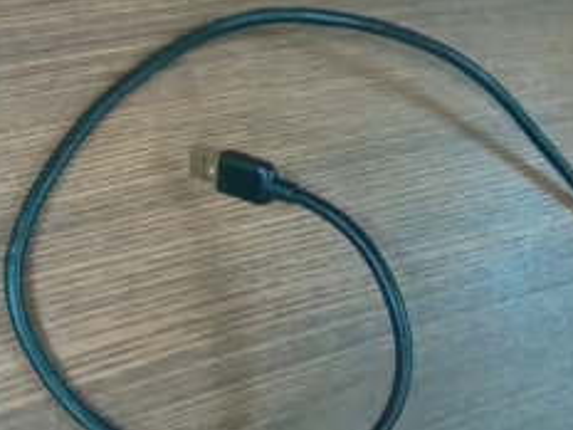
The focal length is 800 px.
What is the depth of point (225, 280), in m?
0.290
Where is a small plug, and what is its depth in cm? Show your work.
Location: (245, 176)
Opposite edges: (191, 159), (275, 187)
Size in pixels = √((275 − 191)² + (187 − 159)²) = 89 px
Actual size ≈ 3.3 cm
Depth = focal length × actual size / size in pixels = 800 × 3.3 / 89 = 29.7 cm
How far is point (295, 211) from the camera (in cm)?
30.4
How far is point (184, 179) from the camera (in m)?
0.287
